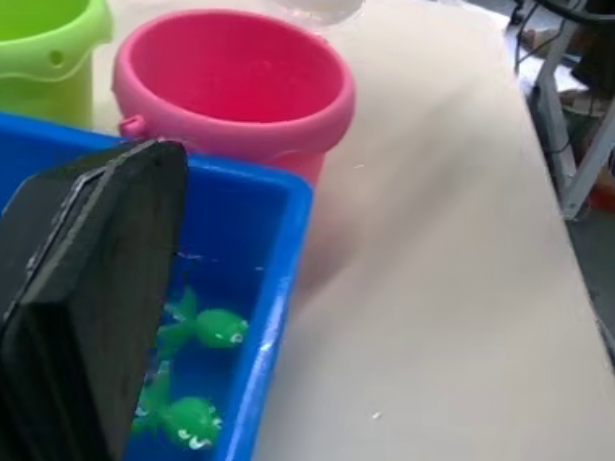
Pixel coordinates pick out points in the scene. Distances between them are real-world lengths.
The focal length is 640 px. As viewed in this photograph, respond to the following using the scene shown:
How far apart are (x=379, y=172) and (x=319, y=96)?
3.80 inches

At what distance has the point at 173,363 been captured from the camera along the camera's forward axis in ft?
0.887

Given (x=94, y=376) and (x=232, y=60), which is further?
(x=232, y=60)

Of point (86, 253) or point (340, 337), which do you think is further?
point (340, 337)

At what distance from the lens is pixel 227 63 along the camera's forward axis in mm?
349

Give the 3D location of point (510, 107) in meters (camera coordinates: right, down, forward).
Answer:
(0.167, -0.101, 0.506)

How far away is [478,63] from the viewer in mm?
557

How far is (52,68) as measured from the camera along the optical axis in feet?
0.969

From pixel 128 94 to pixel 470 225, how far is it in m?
0.223

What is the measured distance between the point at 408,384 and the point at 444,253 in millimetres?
100

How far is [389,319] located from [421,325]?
0.018 m

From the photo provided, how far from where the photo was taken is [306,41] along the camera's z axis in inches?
13.15

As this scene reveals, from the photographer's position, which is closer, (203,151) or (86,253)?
(86,253)

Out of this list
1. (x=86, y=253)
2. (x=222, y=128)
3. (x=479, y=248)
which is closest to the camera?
(x=86, y=253)

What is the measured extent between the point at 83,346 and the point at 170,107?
8.60 inches

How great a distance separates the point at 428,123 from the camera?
470mm

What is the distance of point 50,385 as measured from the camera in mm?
64

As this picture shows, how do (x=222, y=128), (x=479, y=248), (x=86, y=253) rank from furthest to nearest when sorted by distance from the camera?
1. (x=479, y=248)
2. (x=222, y=128)
3. (x=86, y=253)

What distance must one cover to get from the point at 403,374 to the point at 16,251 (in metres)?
0.260

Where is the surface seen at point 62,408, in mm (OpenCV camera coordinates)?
(-24, 18, 67)

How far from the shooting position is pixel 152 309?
0.282ft

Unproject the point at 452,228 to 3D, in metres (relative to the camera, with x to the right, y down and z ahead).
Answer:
(0.090, -0.001, 0.392)

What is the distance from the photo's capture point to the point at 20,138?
0.889ft
